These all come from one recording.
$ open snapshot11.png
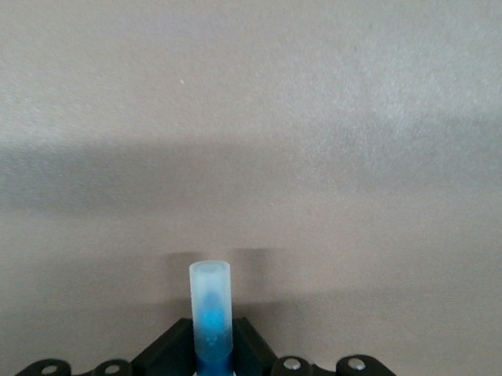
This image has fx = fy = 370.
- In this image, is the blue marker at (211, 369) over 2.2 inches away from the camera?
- Yes
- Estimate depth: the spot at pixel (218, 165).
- ~6.3 inches
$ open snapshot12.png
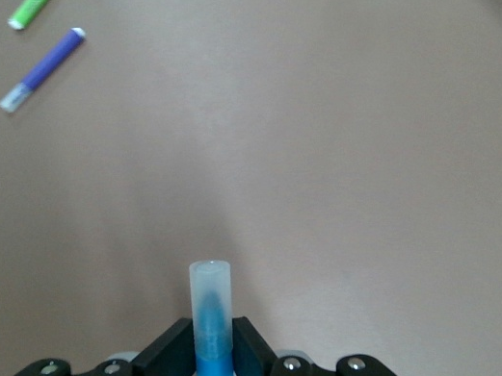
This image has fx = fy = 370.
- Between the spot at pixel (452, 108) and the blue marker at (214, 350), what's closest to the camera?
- The blue marker at (214, 350)
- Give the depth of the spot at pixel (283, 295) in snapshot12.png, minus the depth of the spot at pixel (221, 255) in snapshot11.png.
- 7.1 inches
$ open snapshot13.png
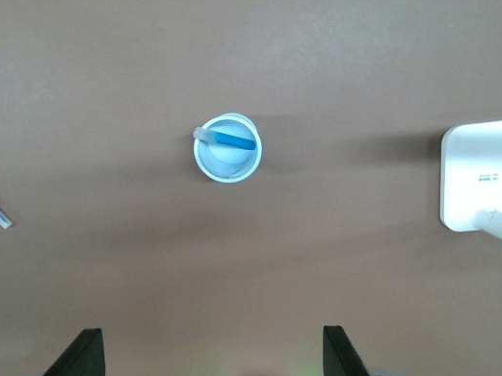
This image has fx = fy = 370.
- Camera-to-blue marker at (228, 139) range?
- ~22.3 inches
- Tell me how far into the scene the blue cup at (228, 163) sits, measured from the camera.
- ~22.9 inches
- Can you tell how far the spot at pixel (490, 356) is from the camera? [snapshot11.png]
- ~6.9 inches
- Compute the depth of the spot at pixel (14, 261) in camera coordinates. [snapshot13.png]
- ~25.6 inches
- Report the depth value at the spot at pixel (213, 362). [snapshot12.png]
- ~5.3 inches
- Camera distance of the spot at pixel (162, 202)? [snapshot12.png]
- ~15.0 inches
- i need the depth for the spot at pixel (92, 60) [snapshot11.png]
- ~6.0 inches
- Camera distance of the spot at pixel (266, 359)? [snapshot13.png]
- ~26.9 inches
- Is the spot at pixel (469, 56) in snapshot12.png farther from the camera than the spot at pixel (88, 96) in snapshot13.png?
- No
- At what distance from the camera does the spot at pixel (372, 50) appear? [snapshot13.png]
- ~21.7 inches
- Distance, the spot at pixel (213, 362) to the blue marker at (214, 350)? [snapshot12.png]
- ~0.2 inches
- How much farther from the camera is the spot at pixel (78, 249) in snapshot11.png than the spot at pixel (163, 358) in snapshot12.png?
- 1.7 inches
